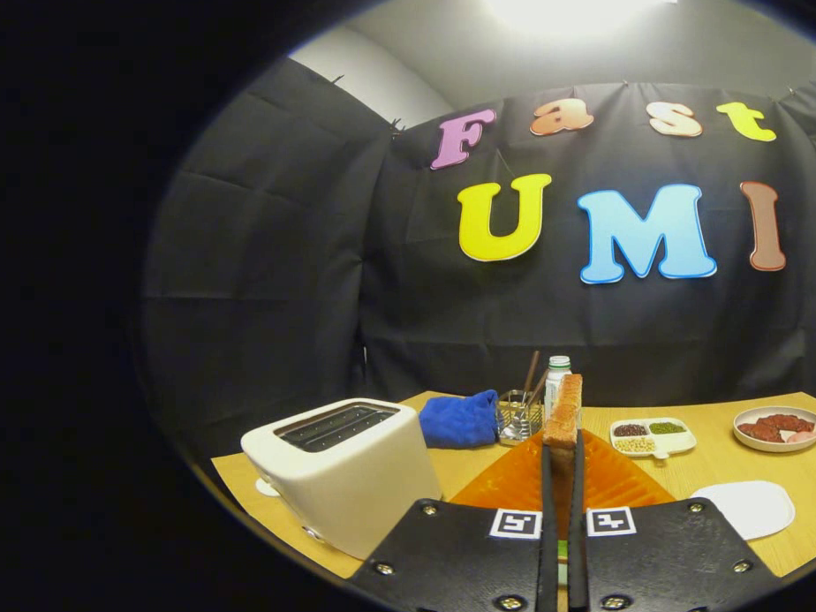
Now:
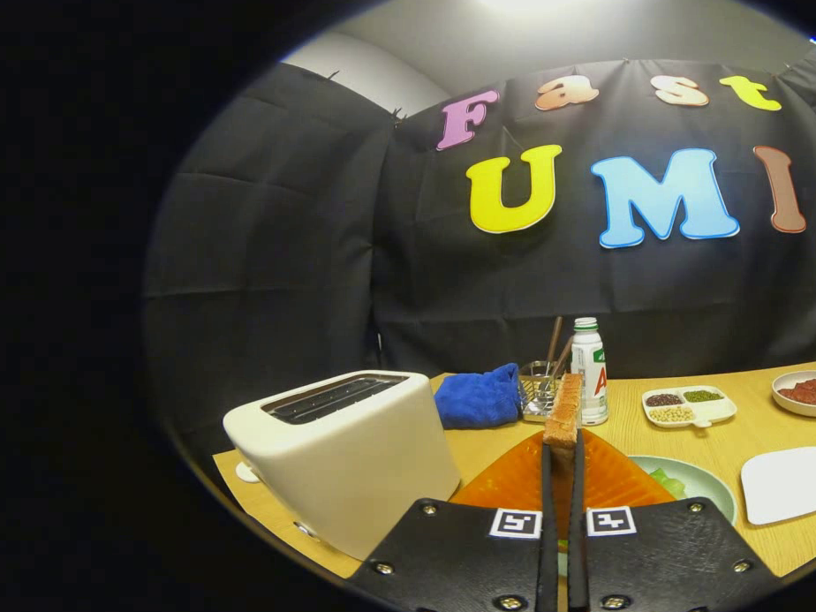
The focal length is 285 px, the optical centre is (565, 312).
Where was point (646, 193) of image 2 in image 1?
[628, 230]
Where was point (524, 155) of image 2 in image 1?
[514, 183]
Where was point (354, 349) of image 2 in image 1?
[341, 361]
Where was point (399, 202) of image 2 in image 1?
[391, 220]
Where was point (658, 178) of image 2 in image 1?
[642, 215]
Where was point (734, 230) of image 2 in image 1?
[711, 270]
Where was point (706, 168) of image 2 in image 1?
[690, 205]
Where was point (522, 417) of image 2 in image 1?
[498, 440]
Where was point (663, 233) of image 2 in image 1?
[642, 271]
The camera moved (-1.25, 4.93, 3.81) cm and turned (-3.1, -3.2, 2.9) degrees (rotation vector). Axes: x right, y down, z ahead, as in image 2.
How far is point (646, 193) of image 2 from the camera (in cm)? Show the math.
Same point in image 1: (628, 230)
Lens distortion: too large to triangulate
Estimated depth ≈ 64.0 cm
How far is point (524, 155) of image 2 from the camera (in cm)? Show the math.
Same point in image 1: (514, 183)
Lens distortion: too large to triangulate
Estimated depth ≈ 72.2 cm
